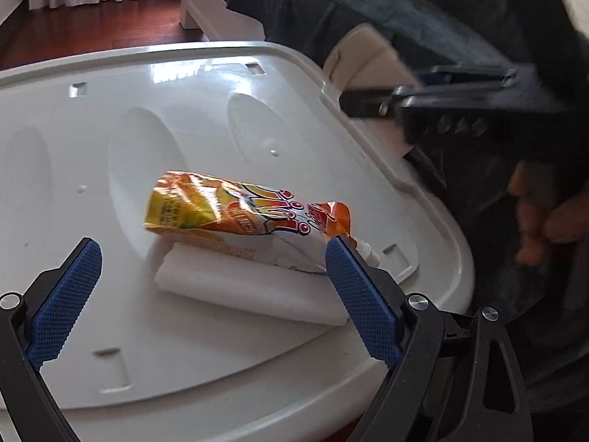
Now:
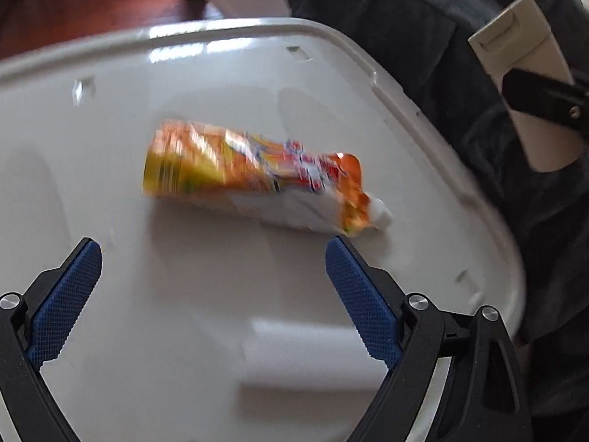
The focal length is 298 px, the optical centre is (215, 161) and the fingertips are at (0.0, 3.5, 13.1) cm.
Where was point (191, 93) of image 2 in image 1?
[172, 103]
